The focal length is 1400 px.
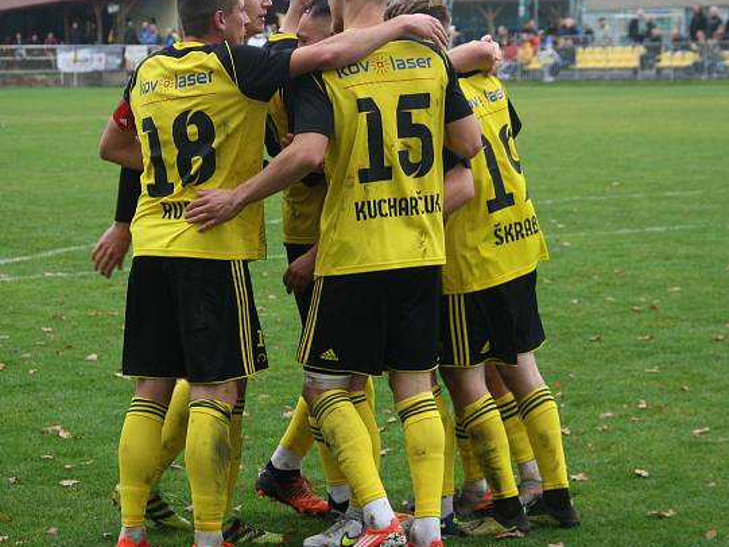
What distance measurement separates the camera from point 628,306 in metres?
10.3

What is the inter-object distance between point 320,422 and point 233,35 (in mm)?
1468

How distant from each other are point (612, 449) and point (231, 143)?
8.99 feet

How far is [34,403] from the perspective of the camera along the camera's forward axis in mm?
7731

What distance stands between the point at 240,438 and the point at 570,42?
49.0m

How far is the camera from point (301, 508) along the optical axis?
605 cm

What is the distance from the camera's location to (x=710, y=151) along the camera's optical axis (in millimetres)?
21617

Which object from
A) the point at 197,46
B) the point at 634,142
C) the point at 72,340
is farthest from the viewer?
the point at 634,142

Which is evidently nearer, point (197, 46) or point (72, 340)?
point (197, 46)

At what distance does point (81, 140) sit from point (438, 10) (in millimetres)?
20891

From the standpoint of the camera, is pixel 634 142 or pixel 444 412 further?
pixel 634 142

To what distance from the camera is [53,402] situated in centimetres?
776

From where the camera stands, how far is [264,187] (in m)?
4.96

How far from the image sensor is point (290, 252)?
18.9ft

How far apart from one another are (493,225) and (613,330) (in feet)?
13.4

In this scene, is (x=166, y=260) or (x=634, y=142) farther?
(x=634, y=142)

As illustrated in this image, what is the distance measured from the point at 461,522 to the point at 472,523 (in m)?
0.12

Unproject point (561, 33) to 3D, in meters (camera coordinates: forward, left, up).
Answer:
(54.75, -7.68, 9.39)

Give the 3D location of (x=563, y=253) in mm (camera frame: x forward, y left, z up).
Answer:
(12627, -1792, 176)

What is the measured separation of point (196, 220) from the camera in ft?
16.4

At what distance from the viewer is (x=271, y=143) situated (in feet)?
18.7

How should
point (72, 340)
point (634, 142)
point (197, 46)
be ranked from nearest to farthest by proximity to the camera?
point (197, 46) < point (72, 340) < point (634, 142)

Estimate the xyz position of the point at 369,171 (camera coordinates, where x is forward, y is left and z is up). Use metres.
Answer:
(5.11, -0.02, 0.37)
